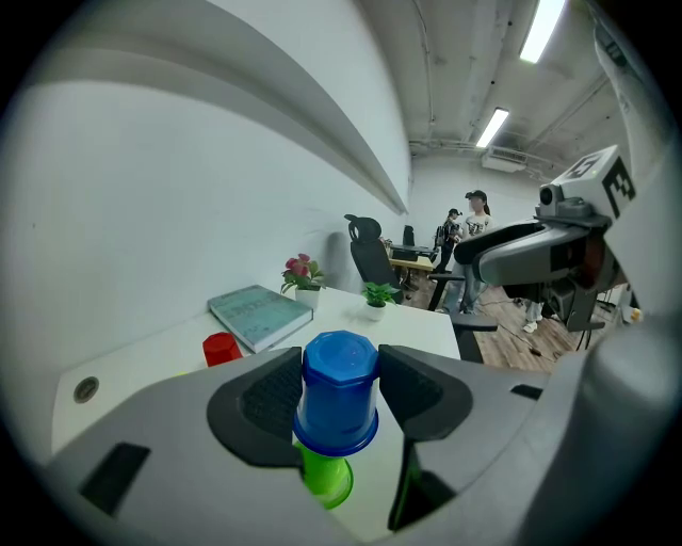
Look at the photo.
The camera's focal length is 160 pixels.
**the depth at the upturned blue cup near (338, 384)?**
roughly 73 millimetres

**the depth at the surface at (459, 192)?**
roughly 3261 millimetres

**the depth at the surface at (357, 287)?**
roughly 1491 millimetres

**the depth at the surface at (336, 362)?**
roughly 84 millimetres

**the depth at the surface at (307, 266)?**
roughly 392 millimetres

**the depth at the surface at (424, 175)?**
roughly 3583 millimetres

